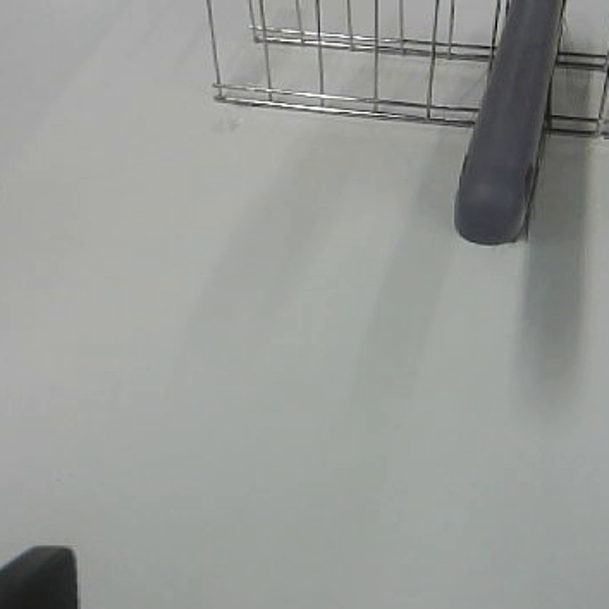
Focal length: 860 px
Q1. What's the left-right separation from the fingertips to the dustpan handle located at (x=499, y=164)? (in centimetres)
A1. 6.1 centimetres to the right.

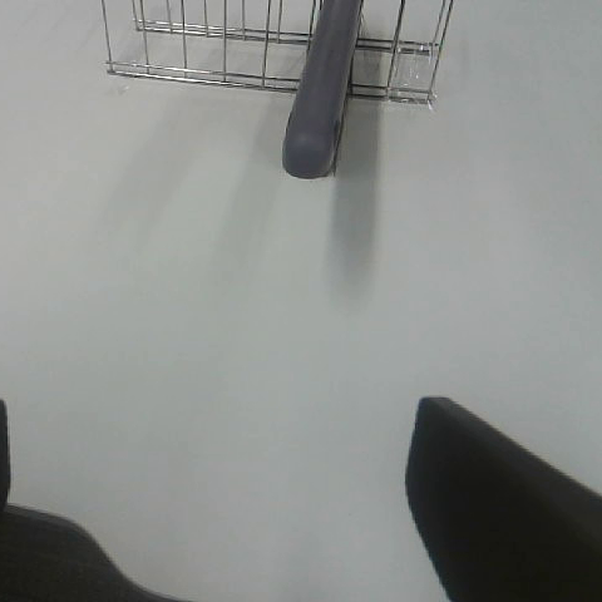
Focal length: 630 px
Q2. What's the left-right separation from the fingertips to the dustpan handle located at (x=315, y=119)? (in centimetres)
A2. 6.1 centimetres to the right.

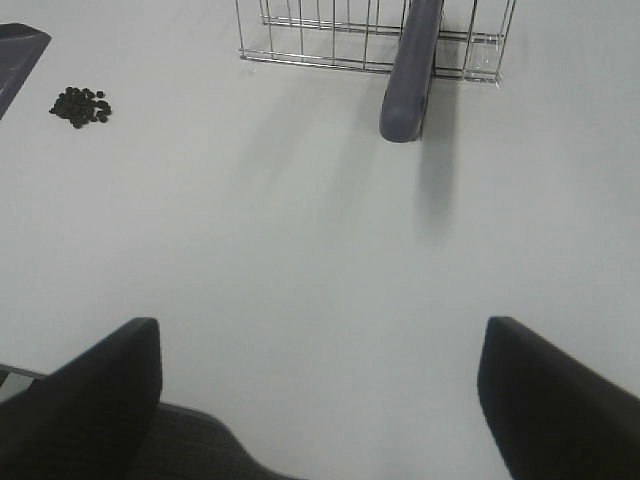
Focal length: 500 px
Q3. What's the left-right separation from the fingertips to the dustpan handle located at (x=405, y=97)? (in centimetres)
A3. 6.0 centimetres to the right.

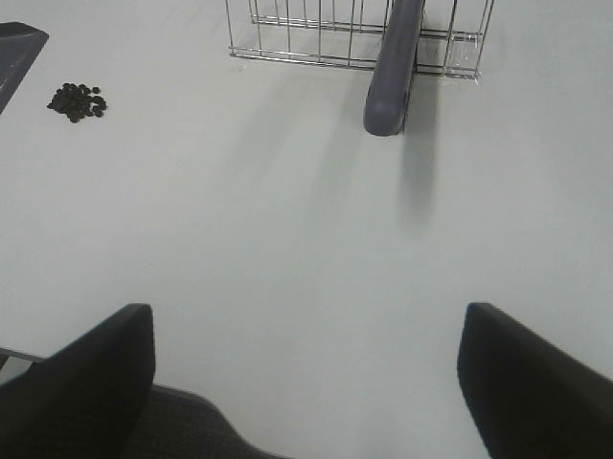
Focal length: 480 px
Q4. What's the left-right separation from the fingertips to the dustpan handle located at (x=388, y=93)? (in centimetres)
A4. 6.0 centimetres to the right.

